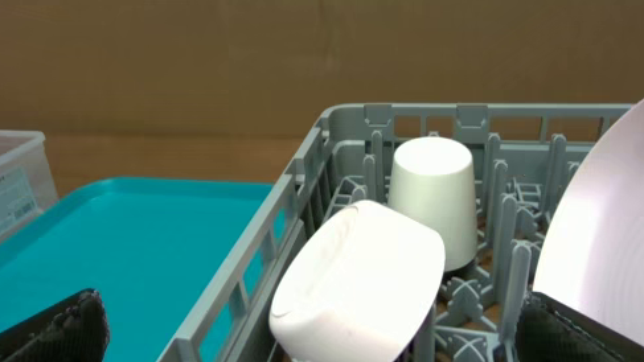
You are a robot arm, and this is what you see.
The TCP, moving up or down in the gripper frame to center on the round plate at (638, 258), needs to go 6.9 centimetres down.
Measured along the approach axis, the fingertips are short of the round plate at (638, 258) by 10.8 centimetres.
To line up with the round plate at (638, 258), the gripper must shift right.
